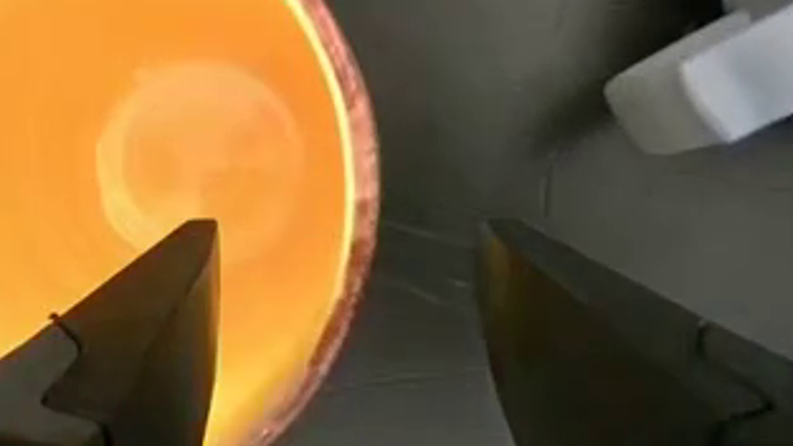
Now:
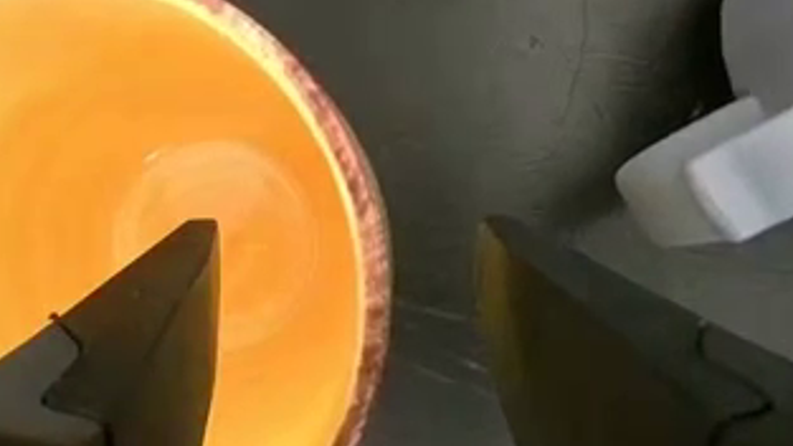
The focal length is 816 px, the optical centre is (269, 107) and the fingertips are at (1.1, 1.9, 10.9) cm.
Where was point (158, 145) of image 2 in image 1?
[145, 63]
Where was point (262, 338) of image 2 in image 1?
[247, 258]
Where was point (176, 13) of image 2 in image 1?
out of view
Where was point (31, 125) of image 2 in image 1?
[13, 32]
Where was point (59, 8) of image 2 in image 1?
out of view
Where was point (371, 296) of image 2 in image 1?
[357, 224]
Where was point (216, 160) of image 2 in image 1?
[206, 83]
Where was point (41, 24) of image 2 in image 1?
out of view
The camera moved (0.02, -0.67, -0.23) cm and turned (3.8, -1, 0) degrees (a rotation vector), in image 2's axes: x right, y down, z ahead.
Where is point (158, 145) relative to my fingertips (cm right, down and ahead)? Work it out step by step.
In image 1: (145, 63)
Lens distortion: small
Without the rotation = (145, 63) rotated by (-3.8, 1, 0) degrees = (160, 117)
Parallax in y = 117 - 145 = -28 px
Pixels from centre = 117 - 107 = 10 px
Depth = (focal length * move down - pixels from centre * move ahead) / parallax = (816 * (-0.67) - 10 * (-0.23)) / (-28) = (-546.72 - (-2.3)) / (-28) = -544.42 / (-28) = 19.4 cm
Right of the camera = (x - centre x) * depth / focal length = (158 - 269) * 19.4 / 816 = -2.6 cm
Down from the camera = (y - centre y) * depth / focal length = (145 - 107) * 19.4 / 816 = 0.9 cm
Offset = (right, down, depth) - fingertips = (-2.6, 0.9, 19.4) - (1.1, 1.9, 10.9) = (-3.7, -1.0, 8.5) cm
Would closing now pinch that exact spot? no
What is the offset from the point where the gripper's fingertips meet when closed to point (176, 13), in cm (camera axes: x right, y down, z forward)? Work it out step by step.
In image 1: out of view, so can't triangulate
Estimated depth ~ 10.9 cm
Right of the camera = (x - centre x) * depth / focal length = (176 - 269) * 10.9 / 816 = -1.2 cm
Down from the camera = (y - centre y) * depth / focal length = (13 - 107) * 10.9 / 816 = -1.3 cm
Offset = (right, down, depth) - fingertips = (-1.2, -1.3, 10.9) - (1.1, 1.9, 10.9) = (-2.3, -3.2, 0.0) cm
Would closing now pinch that exact spot? no
